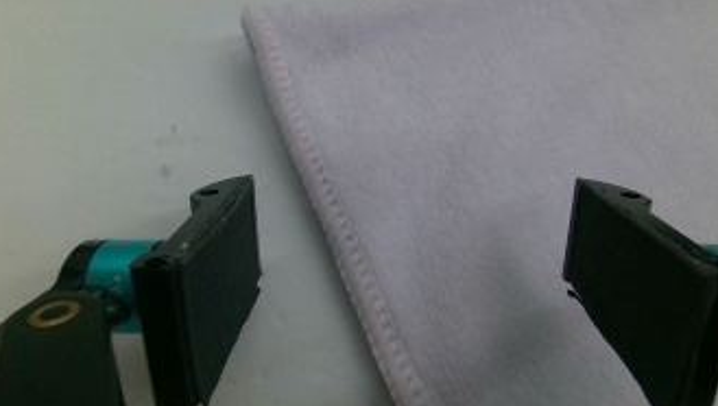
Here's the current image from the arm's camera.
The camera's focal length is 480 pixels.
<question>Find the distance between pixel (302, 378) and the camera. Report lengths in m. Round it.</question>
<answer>0.10 m</answer>
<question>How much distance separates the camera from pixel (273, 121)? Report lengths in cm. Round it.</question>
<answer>12 cm</answer>
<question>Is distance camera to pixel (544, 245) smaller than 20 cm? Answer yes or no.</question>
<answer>yes</answer>
